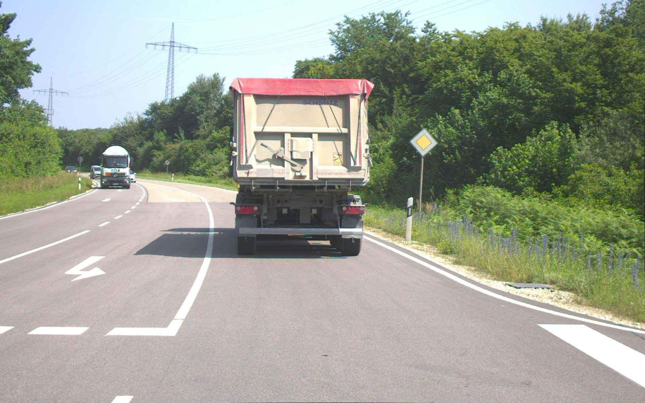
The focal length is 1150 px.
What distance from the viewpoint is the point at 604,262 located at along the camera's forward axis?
19.2m

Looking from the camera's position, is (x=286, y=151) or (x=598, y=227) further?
(x=598, y=227)

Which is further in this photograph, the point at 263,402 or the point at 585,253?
the point at 585,253

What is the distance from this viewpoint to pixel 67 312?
43.6 ft

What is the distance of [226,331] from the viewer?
11820mm

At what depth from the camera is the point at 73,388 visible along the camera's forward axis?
28.0 ft

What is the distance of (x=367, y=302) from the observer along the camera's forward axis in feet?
48.3

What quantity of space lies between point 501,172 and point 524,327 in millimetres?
29143

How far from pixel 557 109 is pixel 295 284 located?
3081cm

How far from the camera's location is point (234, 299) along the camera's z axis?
14.6 m

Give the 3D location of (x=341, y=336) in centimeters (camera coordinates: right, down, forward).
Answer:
(21, 139, 1153)

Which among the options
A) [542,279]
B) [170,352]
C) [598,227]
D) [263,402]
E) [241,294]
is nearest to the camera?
[263,402]

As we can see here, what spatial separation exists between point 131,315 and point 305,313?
1.99m

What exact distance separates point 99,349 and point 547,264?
9.59 meters

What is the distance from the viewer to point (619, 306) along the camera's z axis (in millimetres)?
14513

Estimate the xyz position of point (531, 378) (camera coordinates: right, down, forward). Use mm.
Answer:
(1682, 1438, 9175)

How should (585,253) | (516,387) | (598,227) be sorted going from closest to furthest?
(516,387)
(585,253)
(598,227)

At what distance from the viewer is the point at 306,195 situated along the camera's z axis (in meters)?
21.5

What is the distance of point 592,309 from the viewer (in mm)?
14712

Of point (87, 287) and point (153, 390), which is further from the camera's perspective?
point (87, 287)

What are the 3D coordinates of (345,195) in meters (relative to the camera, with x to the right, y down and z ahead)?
(0.46, -0.04, 21.44)

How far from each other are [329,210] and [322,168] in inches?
66.9

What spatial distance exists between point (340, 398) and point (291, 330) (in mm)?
3602
